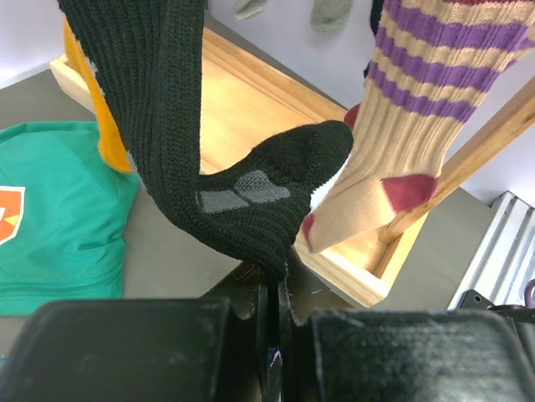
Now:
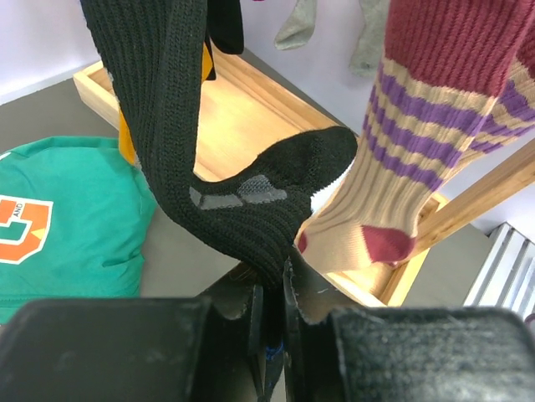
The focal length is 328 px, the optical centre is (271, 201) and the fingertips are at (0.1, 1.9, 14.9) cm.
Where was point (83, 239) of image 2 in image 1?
[58, 223]
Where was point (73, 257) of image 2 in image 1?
[48, 242]
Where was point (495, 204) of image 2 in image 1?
[487, 161]
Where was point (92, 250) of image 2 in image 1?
[67, 235]
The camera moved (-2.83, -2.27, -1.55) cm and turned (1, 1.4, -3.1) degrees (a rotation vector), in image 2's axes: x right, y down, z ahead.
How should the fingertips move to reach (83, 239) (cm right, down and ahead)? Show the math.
In image 1: (58, 223)
Lens distortion: small
Without the rotation = (58, 223) rotated by (-1, -1.4, 3.1) degrees = (45, 217)
Parallax in x = 45 − 83 = -38 px
Pixels from centre = 45 − 271 = -226 px
Depth = (focal length × move right − pixels from centre × move ahead) / parallax = (328 × (-2.83) − (-226) × (-1.55)) / (-38) = (-928.24 − 350.3) / (-38) = -1278.54 / (-38) = 33.6 cm
Right of the camera ≈ -19.5 cm
Down from the camera ≈ 3.9 cm
Offset = (right, down, depth) − fingertips = (-19.5, 3.9, 33.6) − (0.1, 1.9, 14.9) = (-19.6, 2.0, 18.7) cm
Is that point where the fingertips would close? no
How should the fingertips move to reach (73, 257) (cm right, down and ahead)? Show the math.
In image 1: (48, 242)
Lens distortion: small
Without the rotation = (48, 242) rotated by (-1, -1.4, 3.1) degrees = (34, 236)
Parallax in x = 34 − 73 = -39 px
Pixels from centre = 34 − 271 = -237 px
Depth = (focal length × move right − pixels from centre × move ahead) / parallax = (328 × (-2.83) − (-237) × (-1.55)) / (-39) = (-928.24 − 367.35) / (-39) = -1295.59 / (-39) = 33.2 cm
Right of the camera ≈ -20.3 cm
Down from the camera ≈ 5.7 cm
Offset = (right, down, depth) − fingertips = (-20.3, 5.7, 33.2) − (0.1, 1.9, 14.9) = (-20.4, 3.8, 18.3) cm
Is that point where the fingertips would close? no
